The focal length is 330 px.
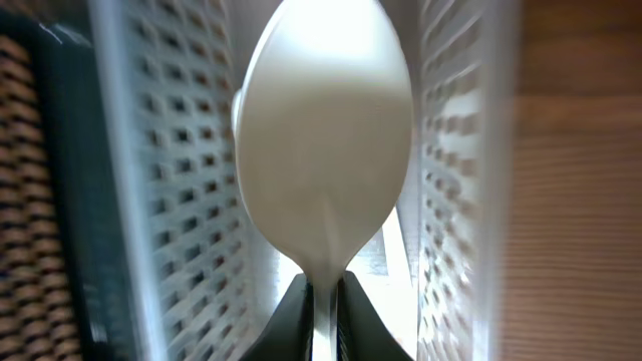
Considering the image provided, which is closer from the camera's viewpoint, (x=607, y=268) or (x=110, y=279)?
(x=607, y=268)

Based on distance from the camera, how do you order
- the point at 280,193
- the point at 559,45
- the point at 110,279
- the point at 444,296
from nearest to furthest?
the point at 280,193, the point at 559,45, the point at 444,296, the point at 110,279

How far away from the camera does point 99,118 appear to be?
0.20 metres

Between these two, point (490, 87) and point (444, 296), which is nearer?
point (490, 87)

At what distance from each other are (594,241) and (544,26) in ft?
0.38

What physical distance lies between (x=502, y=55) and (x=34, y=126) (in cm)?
26.7

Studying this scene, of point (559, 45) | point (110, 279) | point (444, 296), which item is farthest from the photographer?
point (110, 279)

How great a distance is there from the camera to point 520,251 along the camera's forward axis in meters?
0.18

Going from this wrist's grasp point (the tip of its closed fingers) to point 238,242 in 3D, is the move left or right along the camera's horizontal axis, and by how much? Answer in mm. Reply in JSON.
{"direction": "left", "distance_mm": 48}

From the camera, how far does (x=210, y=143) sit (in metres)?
0.17

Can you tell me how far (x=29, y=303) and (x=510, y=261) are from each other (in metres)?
0.28

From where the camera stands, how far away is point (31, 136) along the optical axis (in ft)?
0.62

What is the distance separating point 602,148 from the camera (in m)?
0.17

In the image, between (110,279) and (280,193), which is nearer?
(280,193)

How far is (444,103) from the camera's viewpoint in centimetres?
17.6

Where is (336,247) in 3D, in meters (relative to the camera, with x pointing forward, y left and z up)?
(0.088, -0.005, -0.019)

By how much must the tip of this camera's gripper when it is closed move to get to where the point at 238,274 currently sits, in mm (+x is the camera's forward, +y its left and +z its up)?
(100, 48, -22)

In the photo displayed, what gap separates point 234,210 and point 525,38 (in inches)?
7.15

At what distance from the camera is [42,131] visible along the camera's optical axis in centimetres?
19.6

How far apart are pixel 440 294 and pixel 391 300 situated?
0.03m

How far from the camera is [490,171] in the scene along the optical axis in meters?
0.18

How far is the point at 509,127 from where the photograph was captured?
0.17m

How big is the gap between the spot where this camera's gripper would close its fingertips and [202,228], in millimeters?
87

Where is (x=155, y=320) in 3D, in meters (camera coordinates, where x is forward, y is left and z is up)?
(0.128, 0.064, -0.056)

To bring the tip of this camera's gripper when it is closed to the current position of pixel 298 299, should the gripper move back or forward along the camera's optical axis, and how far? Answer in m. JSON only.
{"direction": "back", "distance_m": 0.020}

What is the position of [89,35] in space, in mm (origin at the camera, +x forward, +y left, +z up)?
(194, 137, 86)

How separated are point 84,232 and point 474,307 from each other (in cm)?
25.8
